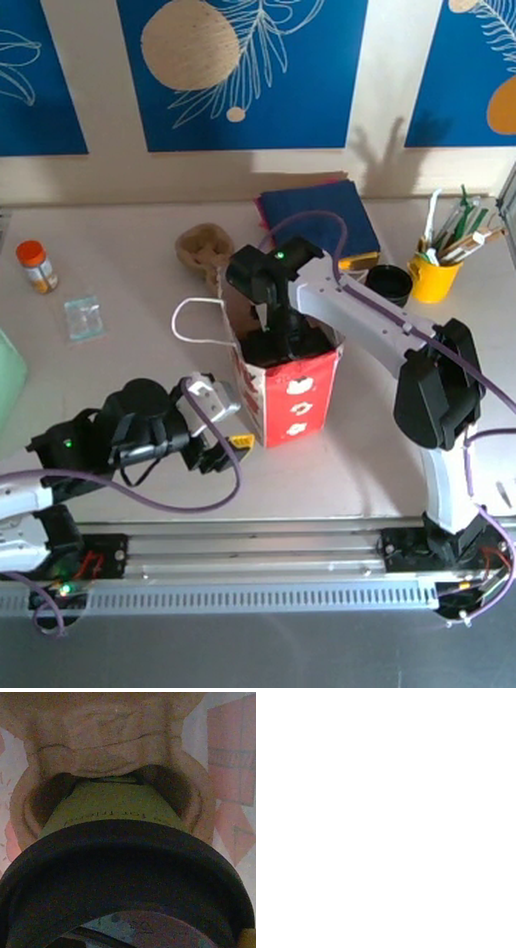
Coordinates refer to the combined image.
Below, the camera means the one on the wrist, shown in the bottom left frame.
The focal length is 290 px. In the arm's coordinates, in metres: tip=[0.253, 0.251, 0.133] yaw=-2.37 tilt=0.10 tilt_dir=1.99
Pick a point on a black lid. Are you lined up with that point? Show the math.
Black lid: at (116, 909)
Going straight down, the gripper lands at: (97, 941)
Error right in the image ≈ 0.005 m
Error up in the image ≈ 0.022 m
Image right, in the arm's axes = (cos(yaw), sin(yaw)) = (cos(-2.37), sin(-2.37)) = (-0.717, -0.697)
Image up, in the arm's axes = (-sin(yaw), cos(yaw)) = (0.697, -0.717)
Move = error right * image right + error up * image up = 0.005 * (-0.717, -0.697) + 0.022 * (0.697, -0.717) = (0.012, -0.019) m
Target = tip + move = (0.253, 0.251) + (0.012, -0.019) = (0.265, 0.232) m
Length of the move = sqrt(0.012^2 + (-0.019)^2) = 0.022 m
Lined up (within 0.02 m)? 0.022 >= 0.02, so no
